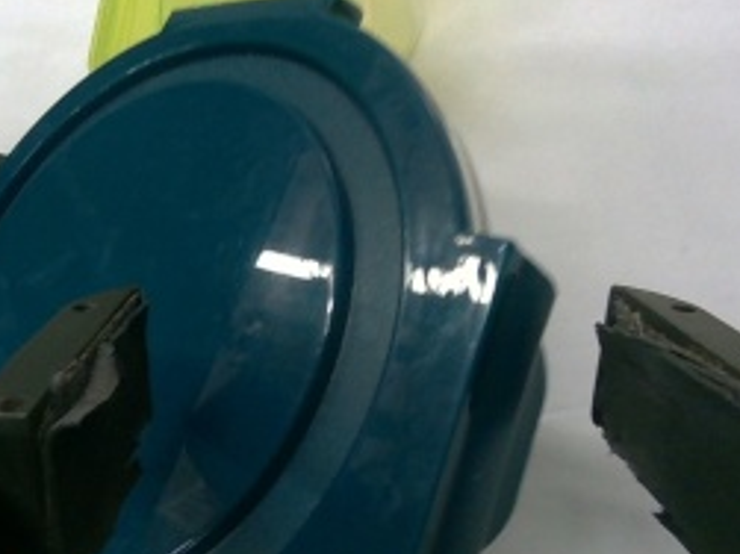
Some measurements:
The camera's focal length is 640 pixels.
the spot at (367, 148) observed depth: 114 millimetres.
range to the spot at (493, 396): 93 millimetres.
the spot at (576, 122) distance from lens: 180 millimetres.
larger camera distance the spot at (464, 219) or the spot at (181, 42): The spot at (181, 42).
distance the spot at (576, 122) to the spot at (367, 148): 89 millimetres.
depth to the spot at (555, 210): 173 millimetres.
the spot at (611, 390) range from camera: 93 millimetres.
